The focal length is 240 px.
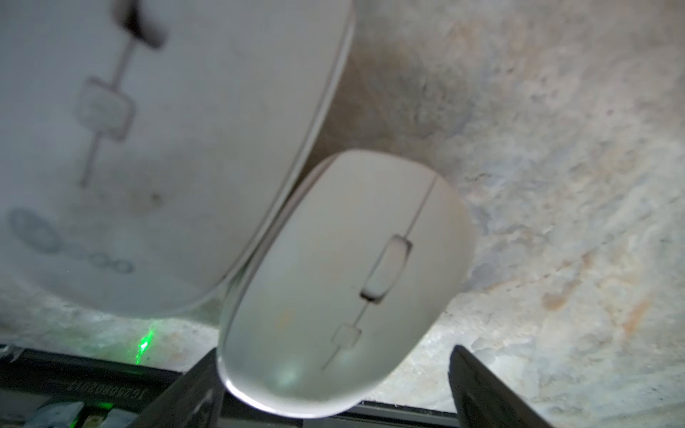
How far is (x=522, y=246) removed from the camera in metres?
0.08

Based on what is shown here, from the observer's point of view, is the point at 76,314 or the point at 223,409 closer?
the point at 76,314

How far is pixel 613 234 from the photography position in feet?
0.27

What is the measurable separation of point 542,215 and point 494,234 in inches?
0.59

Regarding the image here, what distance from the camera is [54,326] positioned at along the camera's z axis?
0.10 m

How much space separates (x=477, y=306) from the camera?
9.8 centimetres

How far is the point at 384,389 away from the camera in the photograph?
0.426 ft

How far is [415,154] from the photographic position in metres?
0.07

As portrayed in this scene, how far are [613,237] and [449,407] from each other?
0.12 metres

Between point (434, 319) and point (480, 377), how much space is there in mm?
21

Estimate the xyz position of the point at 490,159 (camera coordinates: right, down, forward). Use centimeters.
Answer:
(4.4, -1.6, 6.8)

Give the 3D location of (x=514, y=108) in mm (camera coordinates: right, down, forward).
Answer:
(45, -27, 62)

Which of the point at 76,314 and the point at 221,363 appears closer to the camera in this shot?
the point at 221,363

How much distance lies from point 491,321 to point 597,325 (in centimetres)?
4.8

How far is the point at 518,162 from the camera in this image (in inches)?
2.72

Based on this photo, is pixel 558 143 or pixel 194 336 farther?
pixel 194 336

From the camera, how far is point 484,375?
7.5cm

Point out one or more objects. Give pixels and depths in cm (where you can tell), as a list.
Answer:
- table (556, 148): 6.7 cm
- off-white mouse (344, 281)
